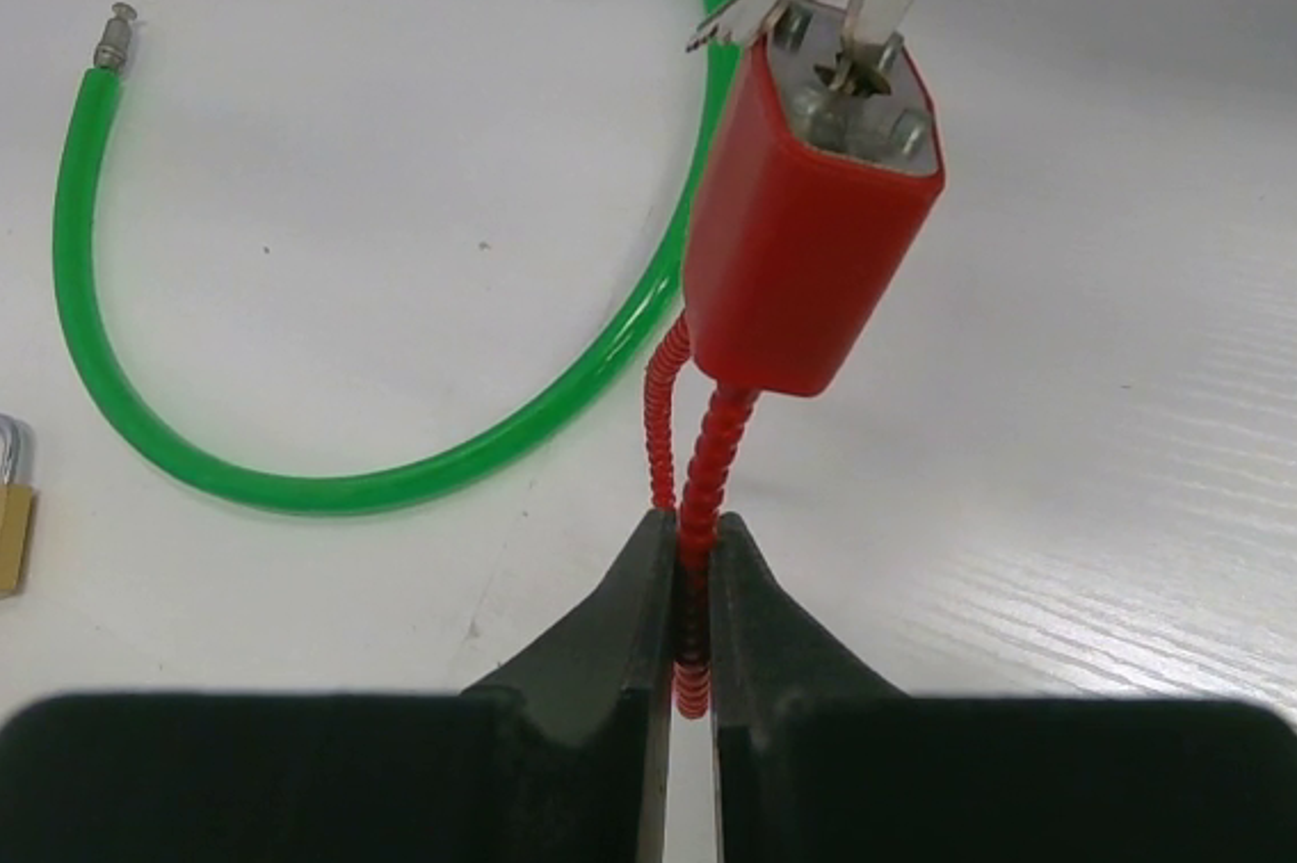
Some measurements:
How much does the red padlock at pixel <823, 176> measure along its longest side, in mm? 33mm
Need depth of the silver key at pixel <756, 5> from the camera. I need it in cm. 8.5cm
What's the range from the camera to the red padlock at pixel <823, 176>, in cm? 7.7cm
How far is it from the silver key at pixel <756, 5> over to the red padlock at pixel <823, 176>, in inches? 0.8in
